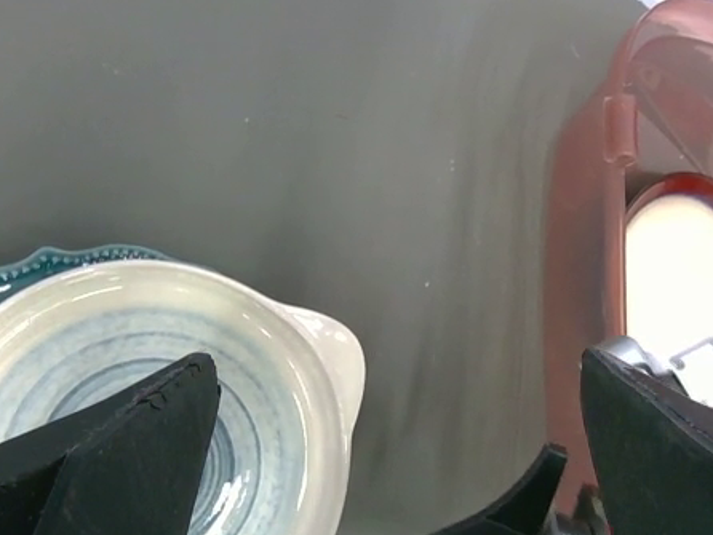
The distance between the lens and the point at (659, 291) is 47.4 cm.
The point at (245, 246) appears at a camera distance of 35.6 cm.
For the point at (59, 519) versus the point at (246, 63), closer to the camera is the point at (59, 519).
